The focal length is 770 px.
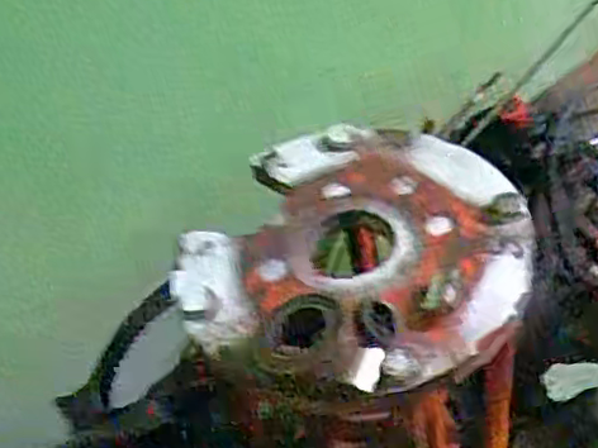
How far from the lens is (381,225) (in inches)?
18.03

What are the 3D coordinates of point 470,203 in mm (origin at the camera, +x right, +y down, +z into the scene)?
(102, -12, 454)

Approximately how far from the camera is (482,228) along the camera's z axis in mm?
438

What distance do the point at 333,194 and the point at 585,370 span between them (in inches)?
21.48

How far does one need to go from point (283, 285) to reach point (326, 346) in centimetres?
5.7

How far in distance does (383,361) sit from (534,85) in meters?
0.660

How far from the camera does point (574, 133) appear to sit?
39.12 inches

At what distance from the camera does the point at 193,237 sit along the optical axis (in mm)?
469

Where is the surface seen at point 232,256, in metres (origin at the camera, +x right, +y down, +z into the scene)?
(-0.039, 0.019, 0.456)

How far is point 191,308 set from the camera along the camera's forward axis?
426 mm

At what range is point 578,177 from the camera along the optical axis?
102.9 centimetres

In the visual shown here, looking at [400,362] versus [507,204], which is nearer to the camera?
[400,362]

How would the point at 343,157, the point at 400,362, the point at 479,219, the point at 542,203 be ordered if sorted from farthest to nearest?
the point at 542,203
the point at 343,157
the point at 479,219
the point at 400,362

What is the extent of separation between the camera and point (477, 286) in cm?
41.2

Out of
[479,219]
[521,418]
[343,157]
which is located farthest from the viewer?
[521,418]

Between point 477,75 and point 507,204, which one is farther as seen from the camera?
point 477,75

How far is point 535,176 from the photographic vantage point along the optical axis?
999 mm

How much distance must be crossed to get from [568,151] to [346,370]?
0.728 m

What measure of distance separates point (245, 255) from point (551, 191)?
0.682 metres

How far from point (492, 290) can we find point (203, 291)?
159mm

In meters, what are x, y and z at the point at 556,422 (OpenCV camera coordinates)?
(0.289, 0.223, 0.845)

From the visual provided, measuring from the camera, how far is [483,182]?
0.462m

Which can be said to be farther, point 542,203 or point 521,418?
point 542,203
